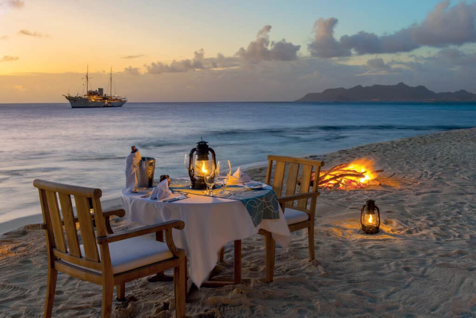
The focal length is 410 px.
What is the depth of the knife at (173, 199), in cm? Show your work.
Edge pixels: (162, 201), (188, 196)
Real size across the view: about 18.7 cm
Size in pixels = sqrt((188 - 162)^2 + (201 - 196)^2) = 26 px
Depth = focal length * real size / size in pixels = 410 * 18.7 / 26 = 294.9 cm
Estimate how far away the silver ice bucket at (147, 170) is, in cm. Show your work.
Edge pixels: (147, 156), (144, 187)
Real size across the view: about 25.0 cm
Size in pixels = sqrt((147 - 144)^2 + (187 - 156)^2) = 31 px
Depth = focal length * real size / size in pixels = 410 * 25.0 / 31 = 330.6 cm
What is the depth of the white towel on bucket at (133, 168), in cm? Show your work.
Edge pixels: (135, 146), (128, 191)
Real size across the view: about 35.1 cm
Size in pixels = sqrt((135 - 128)^2 + (191 - 146)^2) = 46 px
Depth = focal length * real size / size in pixels = 410 * 35.1 / 46 = 312.8 cm
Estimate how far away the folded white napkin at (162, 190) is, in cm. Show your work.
Edge pixels: (151, 193), (171, 193)
Real size across the view: about 14.6 cm
Size in pixels = 171 - 151 = 20 px
Depth = focal length * real size / size in pixels = 410 * 14.6 / 20 = 299.3 cm
